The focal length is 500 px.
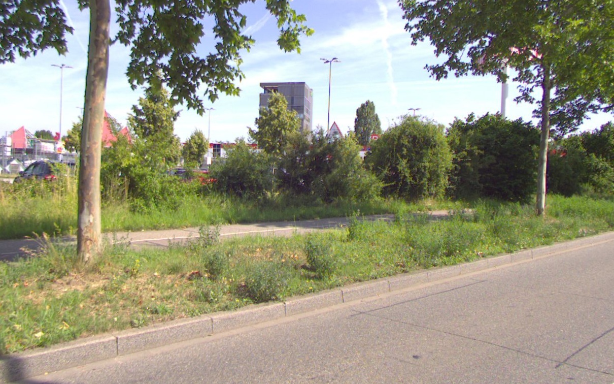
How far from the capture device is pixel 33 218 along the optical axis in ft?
37.3

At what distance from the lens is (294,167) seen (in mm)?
20202

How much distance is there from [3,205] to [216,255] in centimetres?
674

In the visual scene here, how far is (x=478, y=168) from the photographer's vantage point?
3201cm

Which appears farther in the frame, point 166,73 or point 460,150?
point 460,150

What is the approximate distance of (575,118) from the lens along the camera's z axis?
3062cm

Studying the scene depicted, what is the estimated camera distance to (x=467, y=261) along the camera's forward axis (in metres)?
8.76

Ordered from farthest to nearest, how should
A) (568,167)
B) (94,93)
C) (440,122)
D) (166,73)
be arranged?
(568,167) → (440,122) → (166,73) → (94,93)

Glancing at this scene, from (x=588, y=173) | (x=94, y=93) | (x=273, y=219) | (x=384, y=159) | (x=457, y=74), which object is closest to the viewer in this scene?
(x=94, y=93)

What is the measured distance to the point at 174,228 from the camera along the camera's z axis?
13416mm

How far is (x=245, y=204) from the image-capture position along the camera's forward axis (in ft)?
55.4

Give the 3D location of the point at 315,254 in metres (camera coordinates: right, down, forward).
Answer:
(0.11, 0.84, 7.10)

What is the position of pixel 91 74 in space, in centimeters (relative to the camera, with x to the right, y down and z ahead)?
(-250, -131, 559)

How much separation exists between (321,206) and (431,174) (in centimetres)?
666

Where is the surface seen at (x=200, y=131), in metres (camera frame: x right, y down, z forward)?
(-11.12, -6.00, 51.31)

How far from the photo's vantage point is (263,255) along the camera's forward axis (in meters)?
8.25

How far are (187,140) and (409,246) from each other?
43791 millimetres

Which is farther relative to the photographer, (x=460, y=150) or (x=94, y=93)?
(x=460, y=150)

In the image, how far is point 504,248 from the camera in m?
9.99

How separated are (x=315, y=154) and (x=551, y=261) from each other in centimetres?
1097

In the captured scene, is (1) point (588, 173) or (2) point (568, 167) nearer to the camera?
(2) point (568, 167)

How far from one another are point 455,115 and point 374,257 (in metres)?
26.3

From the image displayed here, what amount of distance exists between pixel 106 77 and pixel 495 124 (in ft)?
94.0
